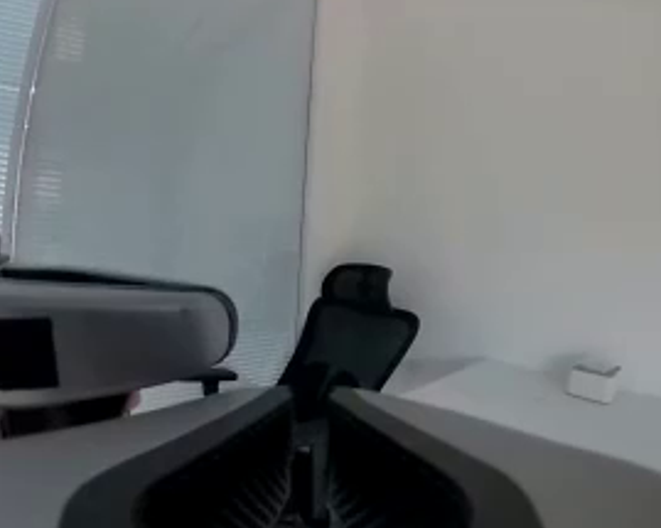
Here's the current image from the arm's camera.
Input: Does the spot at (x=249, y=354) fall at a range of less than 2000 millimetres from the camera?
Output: Yes.
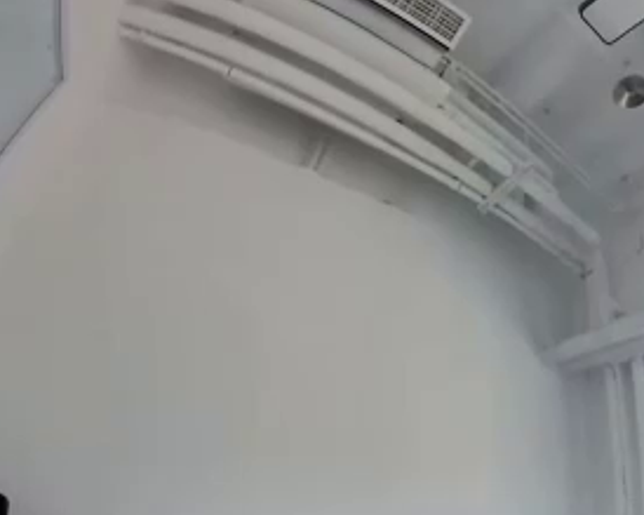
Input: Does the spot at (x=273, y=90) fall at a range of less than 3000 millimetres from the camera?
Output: Yes.
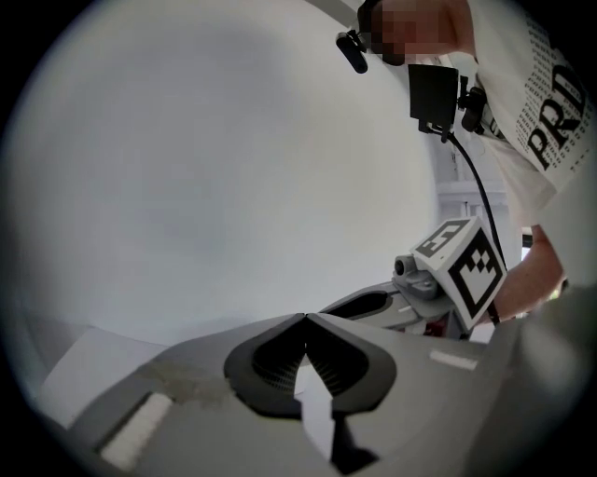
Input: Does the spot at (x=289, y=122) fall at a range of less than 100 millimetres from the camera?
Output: No.
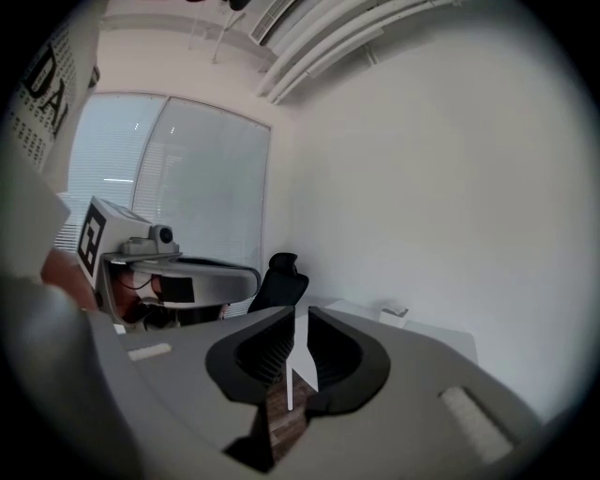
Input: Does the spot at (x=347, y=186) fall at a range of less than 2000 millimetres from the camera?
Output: Yes.
